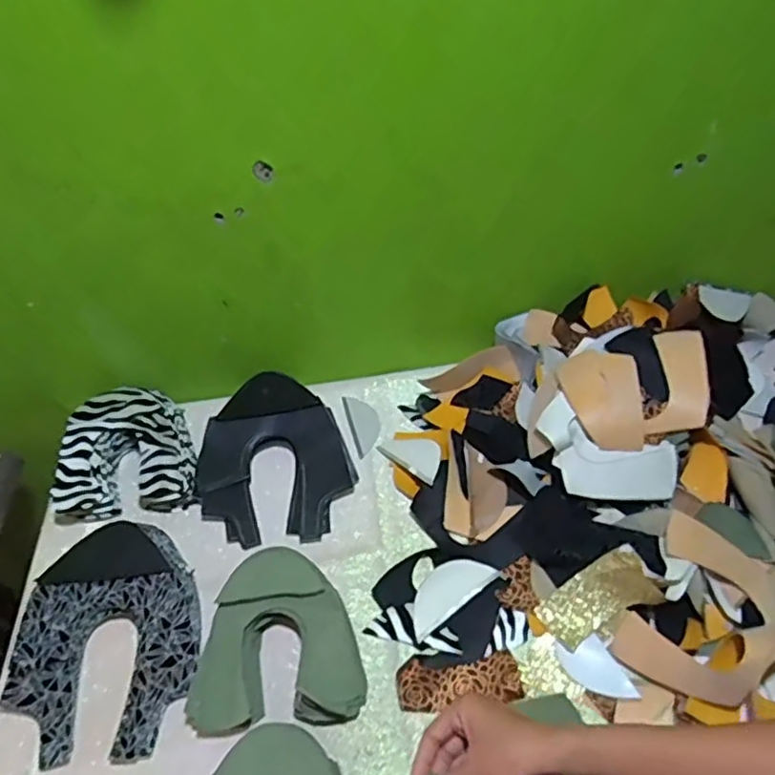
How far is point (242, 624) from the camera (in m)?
0.645
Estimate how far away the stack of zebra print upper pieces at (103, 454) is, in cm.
82.3
